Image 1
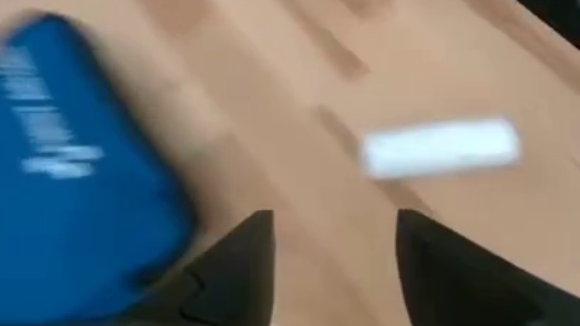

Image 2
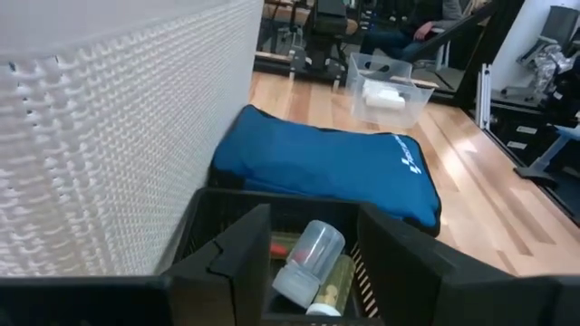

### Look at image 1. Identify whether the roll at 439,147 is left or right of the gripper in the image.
Right.

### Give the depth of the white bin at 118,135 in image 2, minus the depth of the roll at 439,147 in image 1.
-129mm.

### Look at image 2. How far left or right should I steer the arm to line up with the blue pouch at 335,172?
Right: 31mm.

